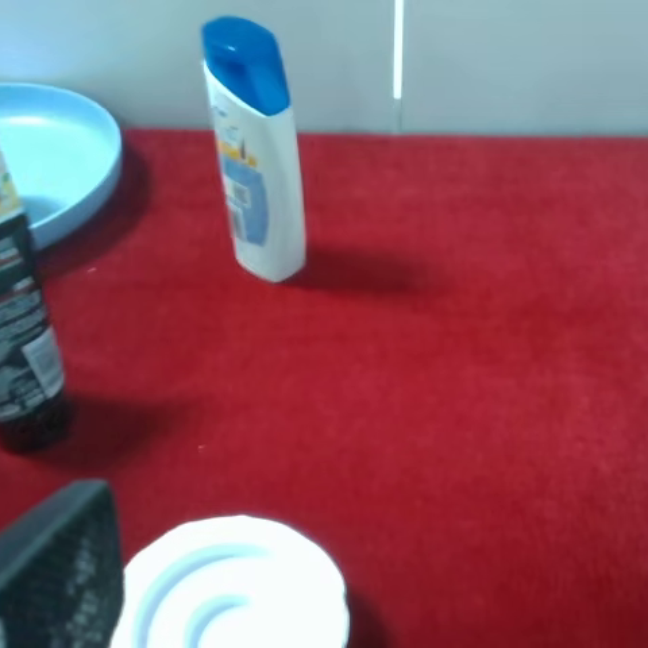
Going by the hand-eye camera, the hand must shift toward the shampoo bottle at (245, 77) up.
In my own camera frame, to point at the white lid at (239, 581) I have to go down.
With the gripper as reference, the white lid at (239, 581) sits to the left.
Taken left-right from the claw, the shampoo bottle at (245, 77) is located 79 millimeters left.
